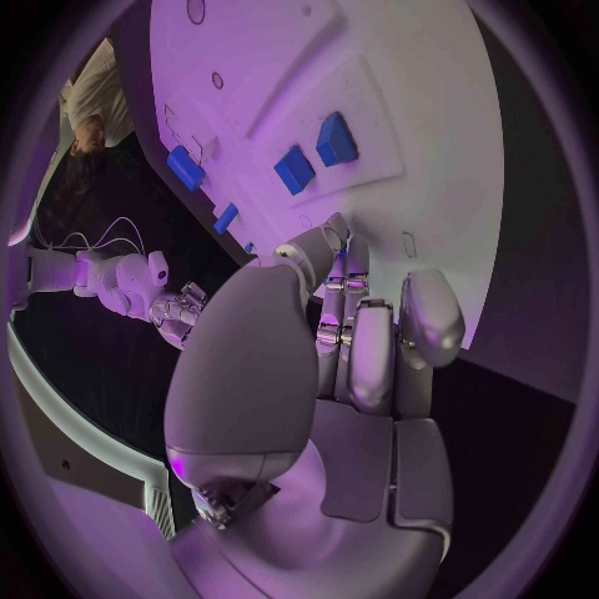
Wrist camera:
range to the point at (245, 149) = 13.3 cm
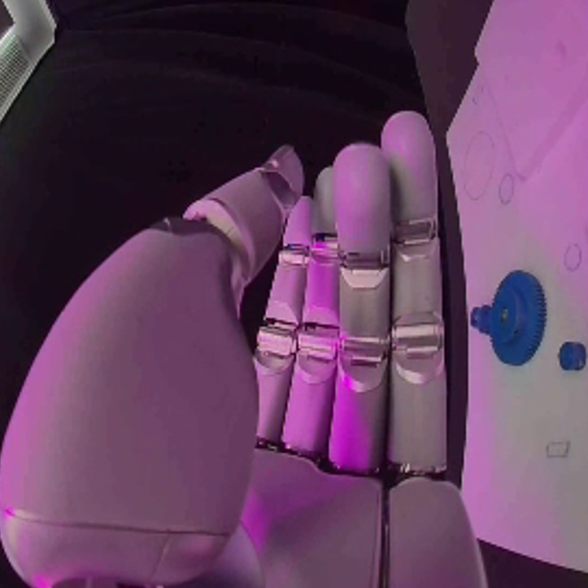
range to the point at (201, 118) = 74.8 cm
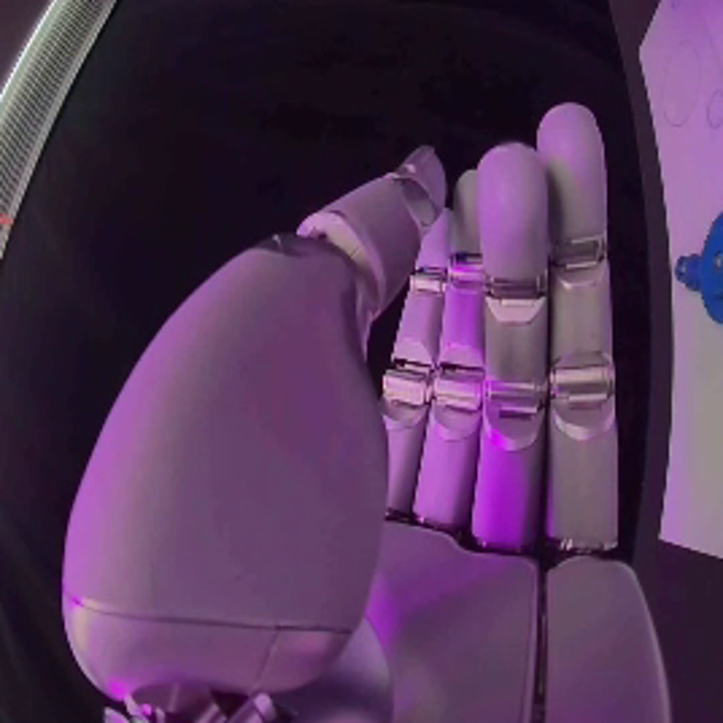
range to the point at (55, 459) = 77.3 cm
